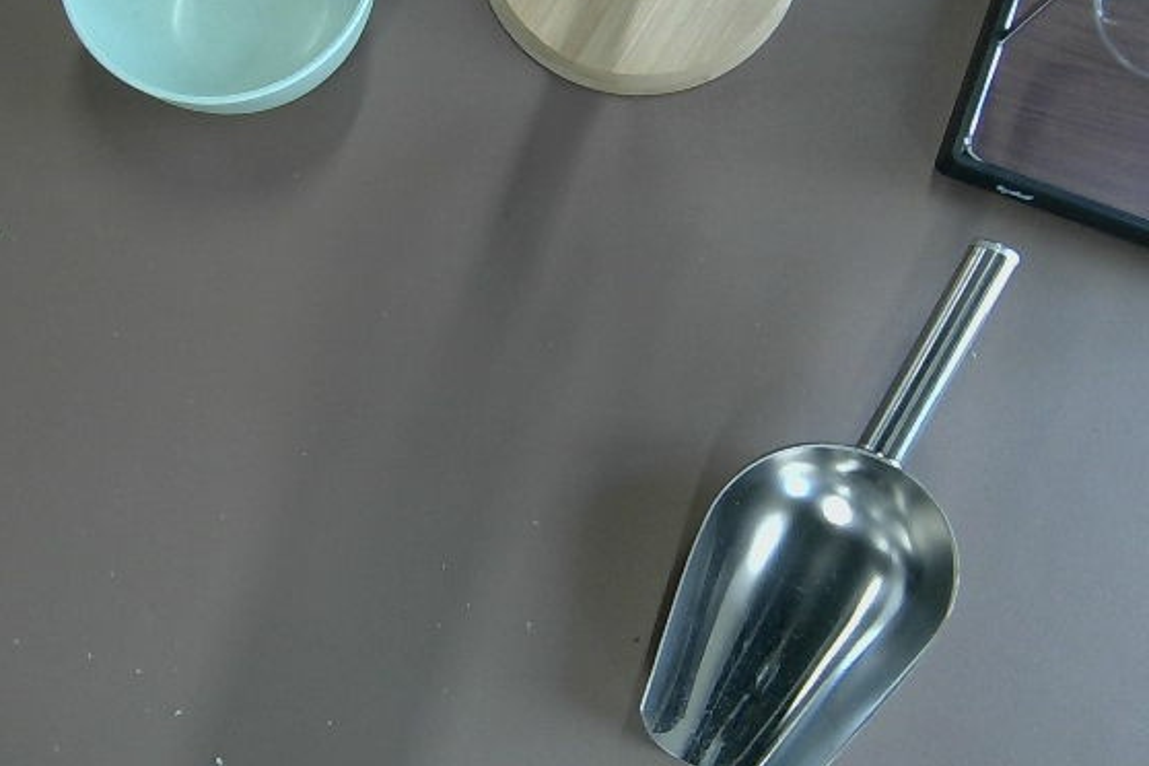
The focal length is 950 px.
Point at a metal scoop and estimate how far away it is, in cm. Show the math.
Pixel: (816, 587)
Endpoints: (772, 453), (956, 583)
Apparent size = √((956 − 772)² + (583 − 453)²) = 225 px
Actual size ≈ 8.2 cm
Distance from the camera = focal length × actual size / apparent size = 950 × 8.2 / 225 = 34.6 cm
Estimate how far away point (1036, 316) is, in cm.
41.4
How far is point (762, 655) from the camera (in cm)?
37.5
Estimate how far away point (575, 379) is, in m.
0.417
